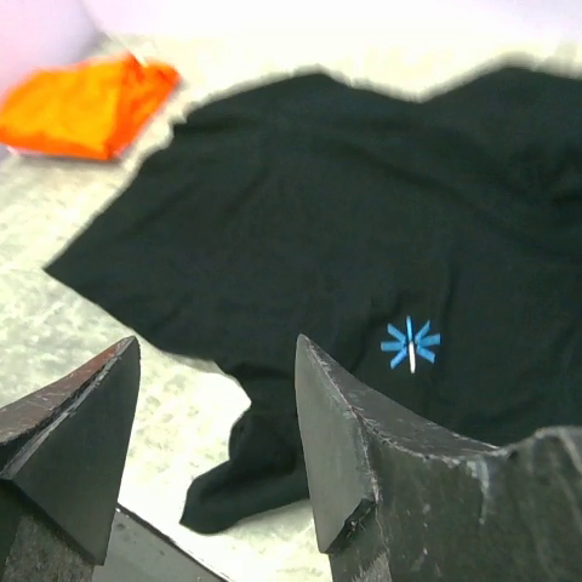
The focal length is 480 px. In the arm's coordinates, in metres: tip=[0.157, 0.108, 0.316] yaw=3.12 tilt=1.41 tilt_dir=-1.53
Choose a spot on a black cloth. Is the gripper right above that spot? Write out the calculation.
Black cloth: at (315, 206)
Spot straight below the gripper: (354, 484)
Error right in the image: about -0.010 m
Error up in the image: about 0.311 m
Image right, in the arm's axes = (cos(yaw), sin(yaw)) = (cos(3.12), sin(3.12)) = (-1.000, 0.022)
Image up, in the arm's axes = (-sin(yaw), cos(yaw)) = (-0.022, -1.000)
Move = error right * image right + error up * image up = -0.010 * (-1.000, 0.022) + 0.311 * (-0.022, -1.000) = (0.003, -0.311) m
Goal = tip + move = (0.157, 0.108) + (0.003, -0.311) = (0.160, -0.203) m
Length of the move = sqrt(0.003^2 + (-0.311)^2) = 0.311 m
Lined up (within 0.02 m)? 0.311 >= 0.02, so no
